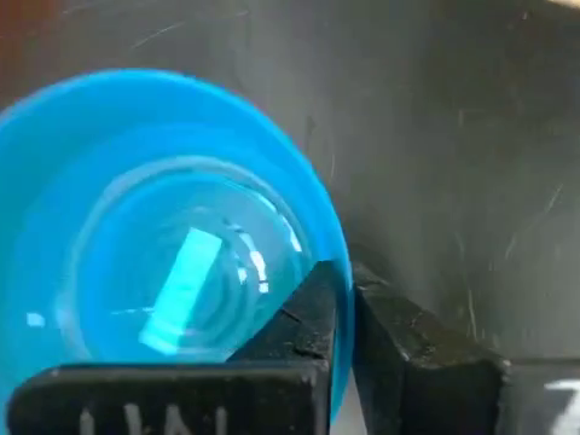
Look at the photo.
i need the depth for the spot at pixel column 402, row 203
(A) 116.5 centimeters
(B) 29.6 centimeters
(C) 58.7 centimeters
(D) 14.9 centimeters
D
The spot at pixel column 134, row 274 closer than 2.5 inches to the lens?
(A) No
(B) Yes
A
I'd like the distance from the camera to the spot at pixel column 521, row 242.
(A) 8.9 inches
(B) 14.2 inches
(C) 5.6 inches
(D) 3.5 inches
C
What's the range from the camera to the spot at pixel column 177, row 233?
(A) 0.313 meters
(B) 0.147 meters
B
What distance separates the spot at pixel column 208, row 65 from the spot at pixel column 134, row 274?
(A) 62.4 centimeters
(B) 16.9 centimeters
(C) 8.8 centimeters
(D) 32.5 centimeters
C
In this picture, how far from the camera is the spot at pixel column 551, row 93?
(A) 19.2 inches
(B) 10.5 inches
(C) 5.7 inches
C
